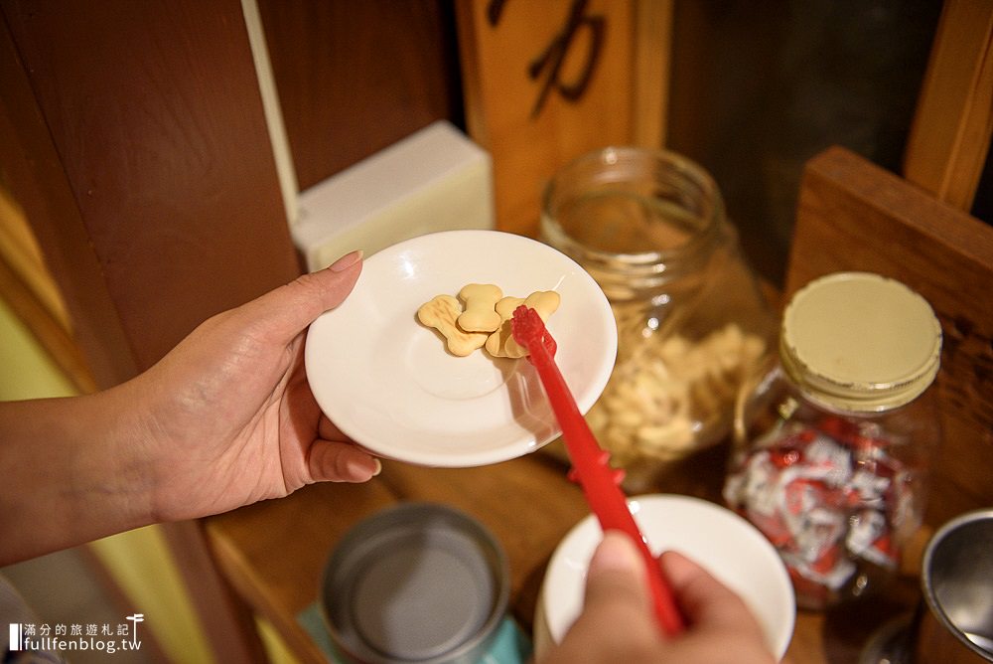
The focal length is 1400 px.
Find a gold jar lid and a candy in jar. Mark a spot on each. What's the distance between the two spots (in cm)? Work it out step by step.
Gold jar lid: at (861, 342), depth ≈ 68.5 cm
Candy in jar: at (840, 433), depth ≈ 73.6 cm
Difference across the image ≈ 4.9 cm
Depth difference = 73.6 − 68.5 = 5.1 cm
Distance = √(difference across the image² + depth difference²) = √(4.9² + 5.1²) = 7.1 cm
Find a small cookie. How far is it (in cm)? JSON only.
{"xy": [506, 315], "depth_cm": 64.4}
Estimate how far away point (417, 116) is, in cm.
85.1
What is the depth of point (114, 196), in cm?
68.9
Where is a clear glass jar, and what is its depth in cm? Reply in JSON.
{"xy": [660, 299], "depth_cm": 79.6}
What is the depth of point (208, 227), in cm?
73.4
